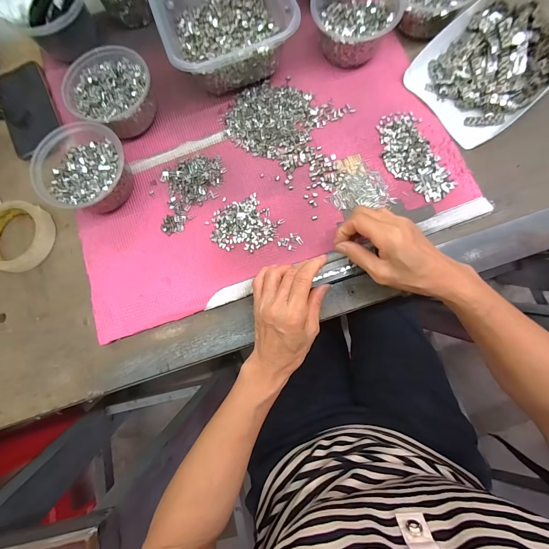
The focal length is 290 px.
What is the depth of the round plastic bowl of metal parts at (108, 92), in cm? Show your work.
Endpoints: (61, 92), (152, 92)
True span ≈ 12.9 cm
Span in pixels = 152 - 61 = 91 px
Depth = focal length * true span / span in pixels = 290 * 12.9 / 91 = 41.1 cm
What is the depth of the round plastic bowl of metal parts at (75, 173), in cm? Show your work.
Endpoints: (30, 175), (132, 175)
True span ≈ 13.6 cm
Span in pixels = 132 - 30 = 102 px
Depth = focal length * true span / span in pixels = 290 * 13.6 / 102 = 38.7 cm
